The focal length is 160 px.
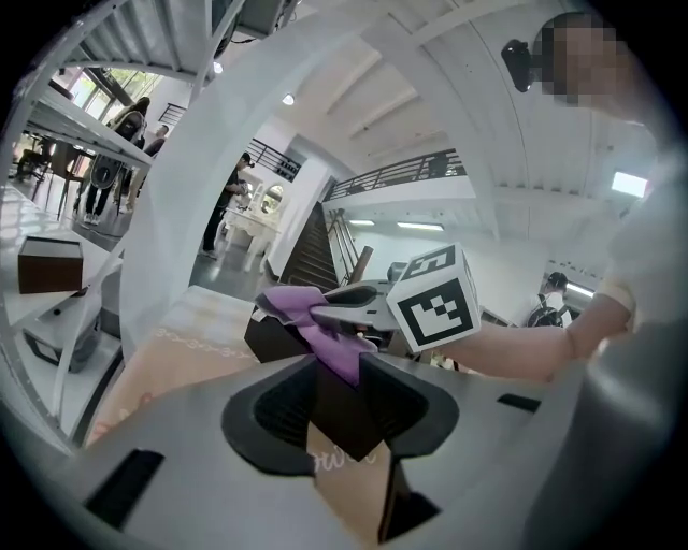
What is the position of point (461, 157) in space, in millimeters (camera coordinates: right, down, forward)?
(1320, -1291, 1291)

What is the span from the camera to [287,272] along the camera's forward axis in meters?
2.55

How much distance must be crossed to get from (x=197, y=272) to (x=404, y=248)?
13.119 ft

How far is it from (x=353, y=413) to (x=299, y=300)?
155 mm

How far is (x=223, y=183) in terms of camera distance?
0.53 metres

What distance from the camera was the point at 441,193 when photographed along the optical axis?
88.92 inches

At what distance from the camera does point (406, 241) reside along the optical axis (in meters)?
3.82

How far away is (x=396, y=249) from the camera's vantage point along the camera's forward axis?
13.041ft

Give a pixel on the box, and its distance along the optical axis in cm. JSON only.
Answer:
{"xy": [275, 335], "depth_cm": 20.9}

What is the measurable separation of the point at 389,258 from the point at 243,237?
3.52 meters

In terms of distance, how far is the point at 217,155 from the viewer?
36.7 cm

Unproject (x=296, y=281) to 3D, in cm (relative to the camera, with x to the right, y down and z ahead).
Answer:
(-77.2, 11.1, 278.5)

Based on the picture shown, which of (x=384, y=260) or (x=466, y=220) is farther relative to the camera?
(x=384, y=260)

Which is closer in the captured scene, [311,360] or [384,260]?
[311,360]

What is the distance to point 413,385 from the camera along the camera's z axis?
57 mm

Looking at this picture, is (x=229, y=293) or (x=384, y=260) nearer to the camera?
(x=229, y=293)

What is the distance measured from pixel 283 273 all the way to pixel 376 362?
2.59 meters

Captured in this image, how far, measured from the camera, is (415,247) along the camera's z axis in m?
3.62

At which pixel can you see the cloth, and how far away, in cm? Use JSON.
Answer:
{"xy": [338, 349], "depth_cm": 19.6}
